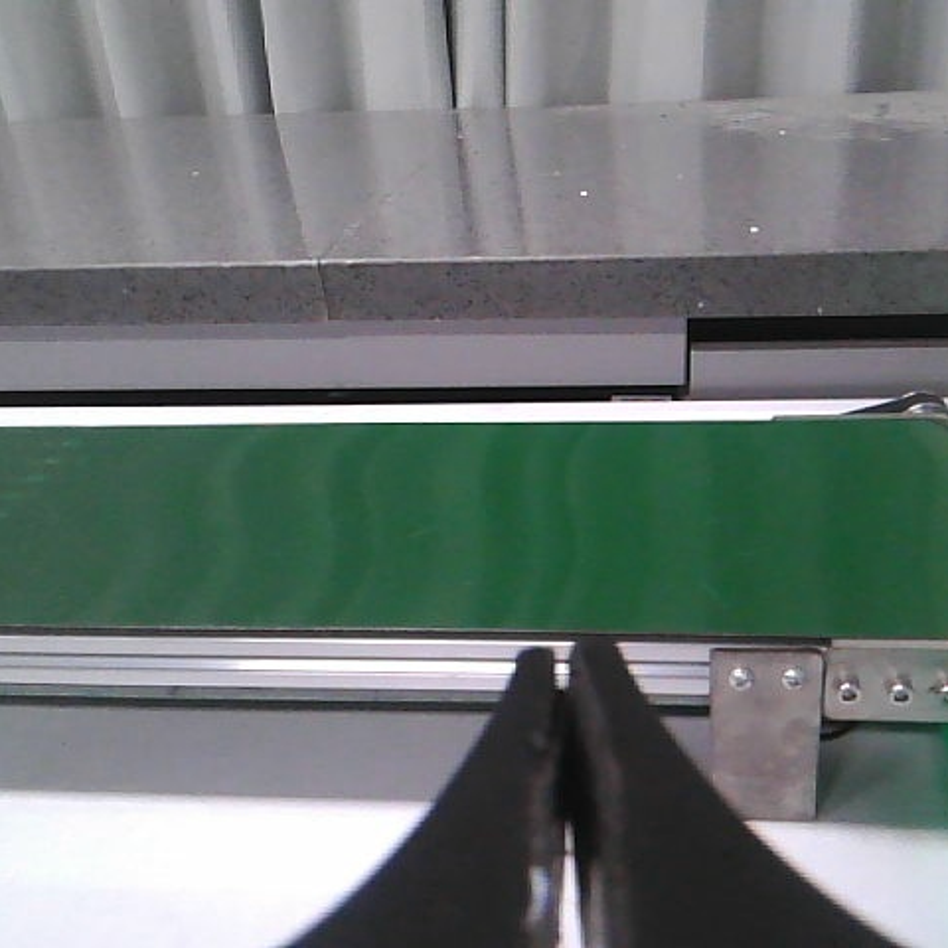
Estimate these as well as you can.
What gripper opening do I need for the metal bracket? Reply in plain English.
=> Width-wise, the metal bracket comes in at 33 mm.
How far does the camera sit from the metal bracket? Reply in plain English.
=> The distance between the lens and the metal bracket is 302 mm.
